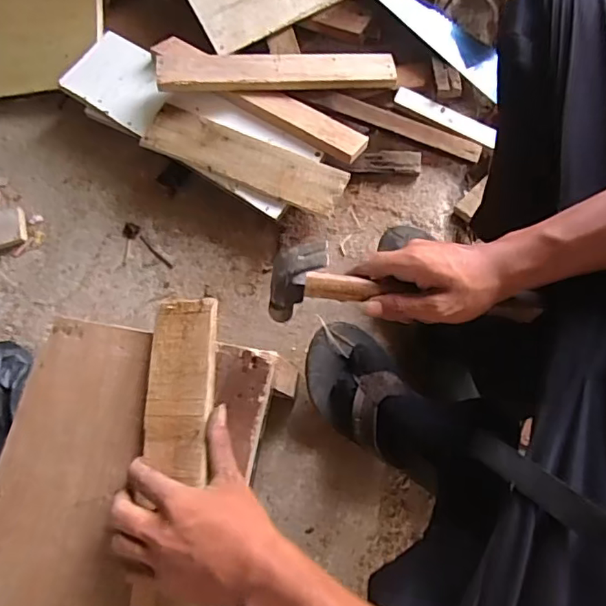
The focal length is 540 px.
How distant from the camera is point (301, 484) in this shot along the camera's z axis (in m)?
0.693

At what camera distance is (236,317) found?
751mm

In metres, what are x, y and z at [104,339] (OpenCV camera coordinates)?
(-0.184, 0.030, 0.536)

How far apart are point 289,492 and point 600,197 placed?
0.489m

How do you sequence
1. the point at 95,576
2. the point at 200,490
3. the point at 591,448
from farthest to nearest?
the point at 95,576 > the point at 200,490 > the point at 591,448

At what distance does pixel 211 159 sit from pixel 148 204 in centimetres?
13.6

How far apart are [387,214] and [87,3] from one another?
1.897ft

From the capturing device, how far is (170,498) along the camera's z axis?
43.4 cm

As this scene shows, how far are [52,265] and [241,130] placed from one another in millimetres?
333

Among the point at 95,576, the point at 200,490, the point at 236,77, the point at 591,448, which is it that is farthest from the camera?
the point at 236,77

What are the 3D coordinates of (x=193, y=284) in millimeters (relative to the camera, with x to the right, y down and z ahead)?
(-151, -33, 779)

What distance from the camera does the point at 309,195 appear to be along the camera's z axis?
28.04 inches

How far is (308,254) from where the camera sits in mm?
429

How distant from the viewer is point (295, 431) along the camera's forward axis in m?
0.704

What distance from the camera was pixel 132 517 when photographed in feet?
1.446

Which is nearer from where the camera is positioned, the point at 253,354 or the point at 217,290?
the point at 253,354

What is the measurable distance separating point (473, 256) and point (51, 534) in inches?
16.82

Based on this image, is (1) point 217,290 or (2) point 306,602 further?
(1) point 217,290

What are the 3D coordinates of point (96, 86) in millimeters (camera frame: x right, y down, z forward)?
(-301, -324, 793)

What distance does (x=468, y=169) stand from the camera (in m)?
0.779

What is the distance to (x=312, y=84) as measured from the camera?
0.757m

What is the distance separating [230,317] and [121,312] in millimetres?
151

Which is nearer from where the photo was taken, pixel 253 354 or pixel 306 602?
pixel 306 602
